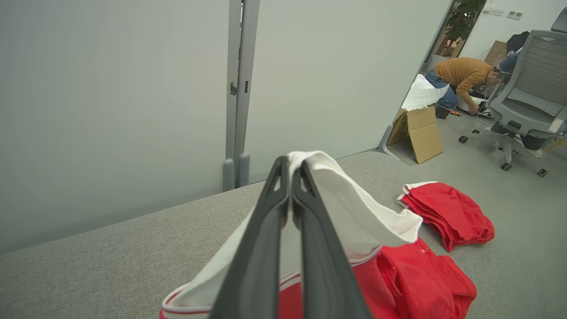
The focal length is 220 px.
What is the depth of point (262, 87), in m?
0.549
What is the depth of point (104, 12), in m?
0.314
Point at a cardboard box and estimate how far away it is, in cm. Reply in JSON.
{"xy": [414, 122], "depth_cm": 114.3}
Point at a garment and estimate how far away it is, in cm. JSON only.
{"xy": [463, 71], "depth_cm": 173.7}
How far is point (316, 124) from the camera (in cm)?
74.0
